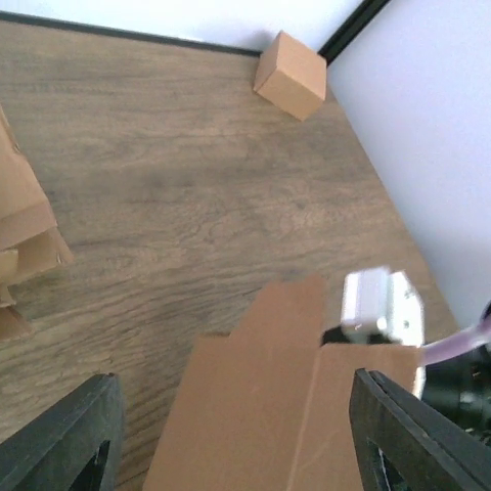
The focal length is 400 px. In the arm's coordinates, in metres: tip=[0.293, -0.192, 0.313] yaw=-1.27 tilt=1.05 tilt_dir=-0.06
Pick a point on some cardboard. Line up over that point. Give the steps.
Cardboard: pixel (259, 416)
Going straight down, the gripper lands at: (45, 452)
Gap right in the image ≈ 0.082 m
Gap up in the image ≈ 0.011 m
Image right, in the arm's axes = (cos(yaw), sin(yaw)) = (cos(-1.27), sin(-1.27)) = (0.296, -0.955)
Image up, in the arm's axes = (-sin(yaw), cos(yaw)) = (0.955, 0.296)
Move = gap right * image right + gap up * image up = 0.082 * (0.296, -0.955) + 0.011 * (0.955, 0.296) = (0.035, -0.075) m
New position = tip + move = (0.293, -0.192) + (0.035, -0.075) = (0.328, -0.267) m
Distance to move = sqrt(0.035^2 + (-0.075)^2) = 0.083 m
Lined up before the move (within 0.02 m)? 0.083 >= 0.02, so no
